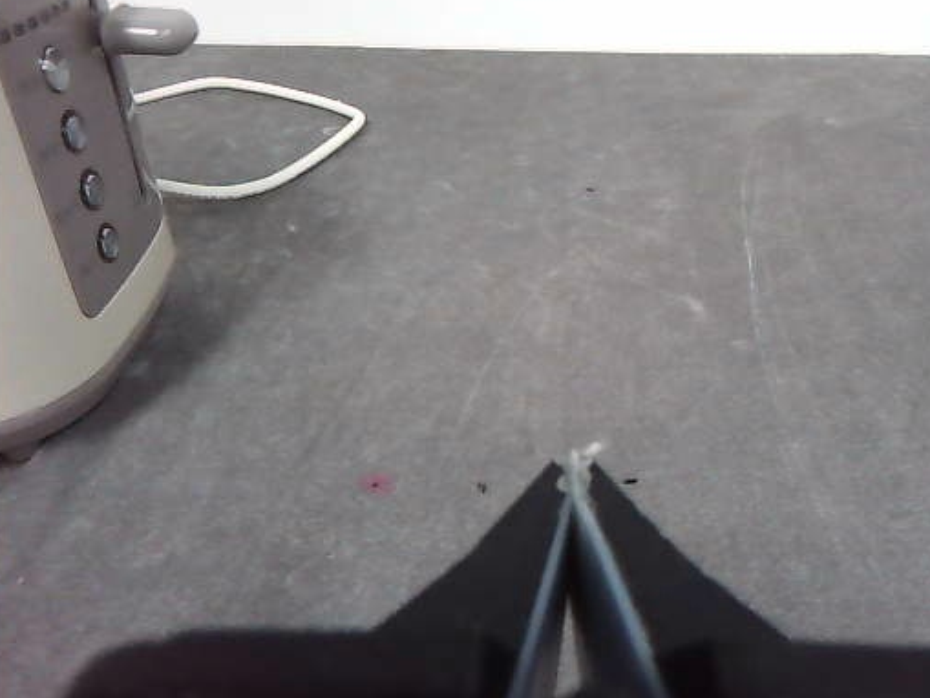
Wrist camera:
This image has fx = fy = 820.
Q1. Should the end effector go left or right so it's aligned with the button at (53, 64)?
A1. Left, I think.

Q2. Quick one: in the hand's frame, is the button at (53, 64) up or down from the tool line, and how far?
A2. Should be 2.1 inches up.

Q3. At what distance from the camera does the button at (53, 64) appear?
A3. 10.3 inches.

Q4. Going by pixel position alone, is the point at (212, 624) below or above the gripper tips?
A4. In the camera image, the point at (212, 624) is below the gripper tips.

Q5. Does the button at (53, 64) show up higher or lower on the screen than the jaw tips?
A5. In the picture, the button at (53, 64) appears higher than the jaw tips.

